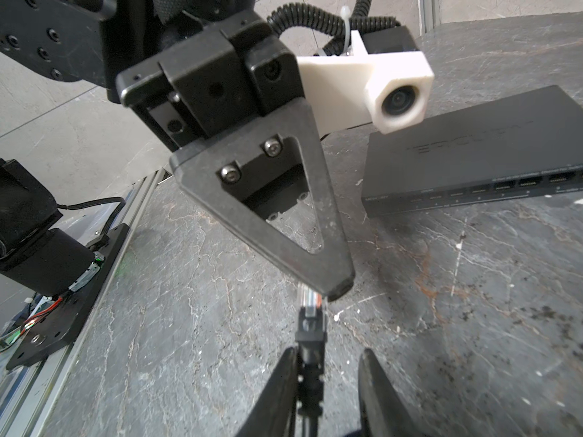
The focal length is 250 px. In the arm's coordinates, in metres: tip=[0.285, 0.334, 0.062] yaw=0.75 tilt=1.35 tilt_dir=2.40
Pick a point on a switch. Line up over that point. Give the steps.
Switch: at (493, 151)
Where the gripper would land: (325, 358)
Error right in the picture ≈ 0.122 m
Error up in the picture ≈ 0.128 m
Picture right, in the arm's axes = (cos(yaw), sin(yaw)) = (cos(0.75), sin(0.75)) = (0.732, 0.682)
Picture up, in the arm's axes = (-sin(yaw), cos(yaw)) = (-0.682, 0.732)
Move = error right × picture right + error up × picture up = 0.122 × (0.732, 0.682) + 0.128 × (-0.682, 0.732) = (0.002, 0.177) m
Target = tip + move = (0.285, 0.334) + (0.002, 0.177) = (0.287, 0.511) m
Distance to move = √(0.002² + 0.177²) = 0.177 m
Lined up already (within 0.02 m)? 0.177 ≥ 0.02, so no
